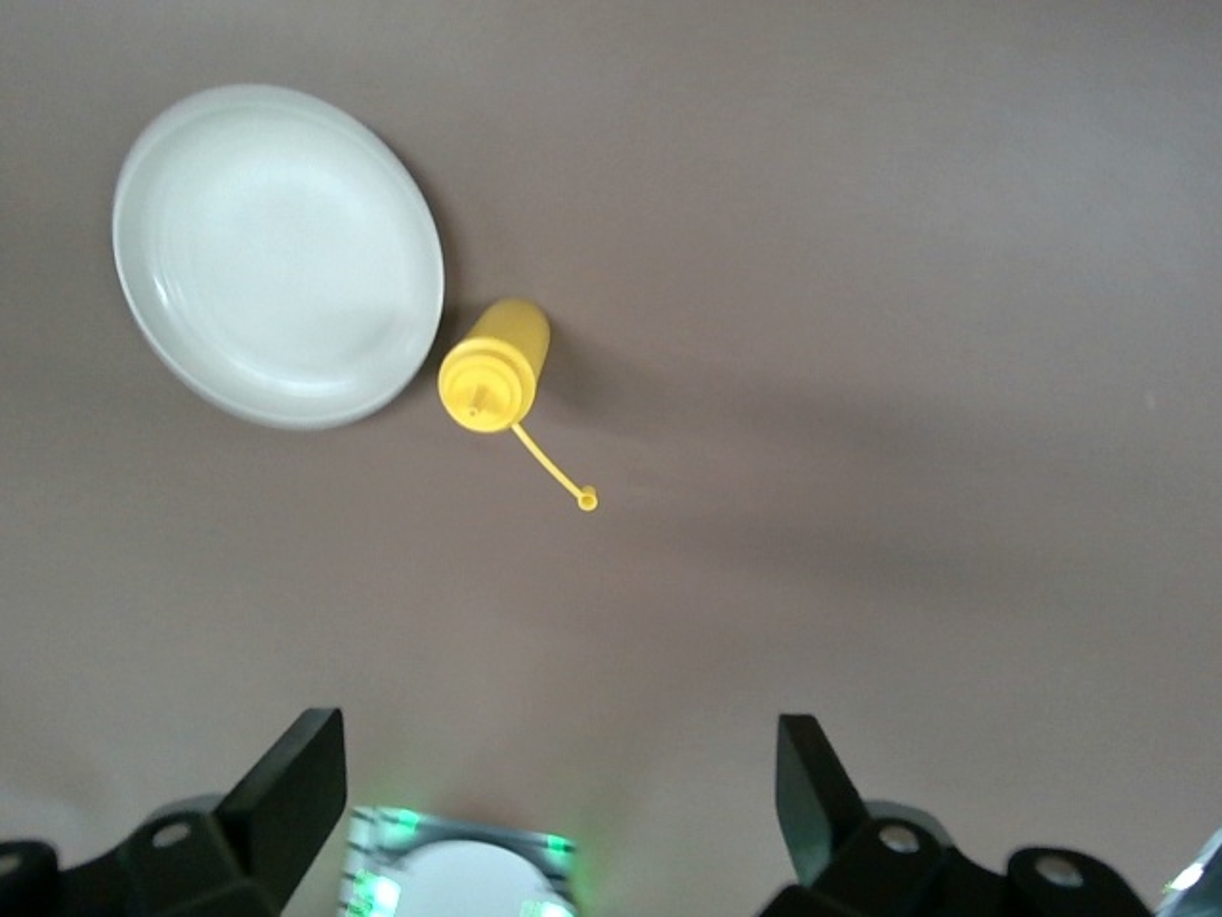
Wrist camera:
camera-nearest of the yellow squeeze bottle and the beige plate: The yellow squeeze bottle
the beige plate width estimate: 195 mm
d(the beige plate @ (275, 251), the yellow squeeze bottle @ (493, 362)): 215 mm
